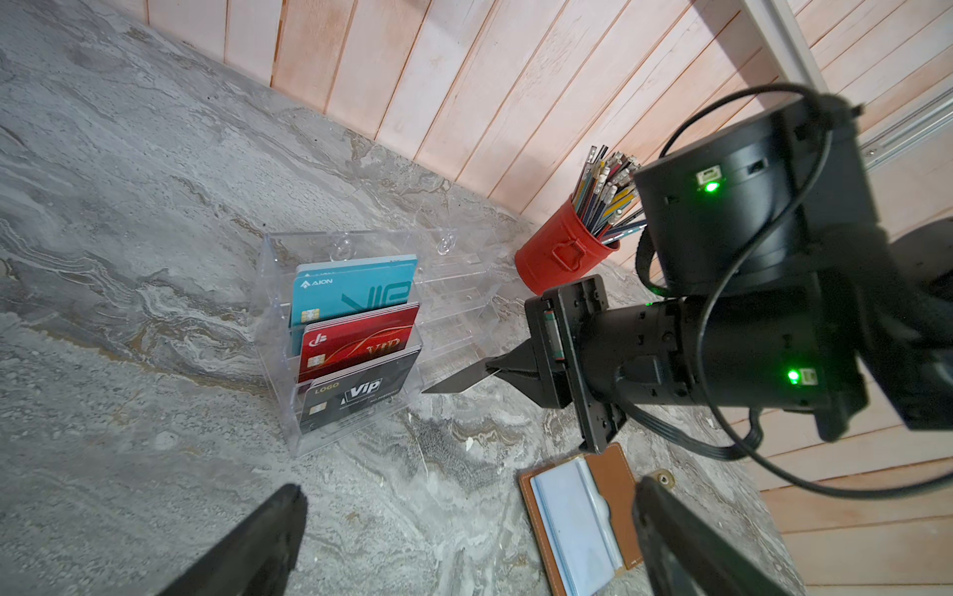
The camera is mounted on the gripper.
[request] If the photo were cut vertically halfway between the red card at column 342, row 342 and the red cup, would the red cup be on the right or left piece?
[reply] right
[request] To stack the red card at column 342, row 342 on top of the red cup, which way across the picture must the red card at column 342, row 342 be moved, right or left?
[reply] right
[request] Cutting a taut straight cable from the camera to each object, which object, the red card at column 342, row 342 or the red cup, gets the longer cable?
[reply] the red cup
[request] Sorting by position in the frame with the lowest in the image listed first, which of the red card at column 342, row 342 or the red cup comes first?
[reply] the red card
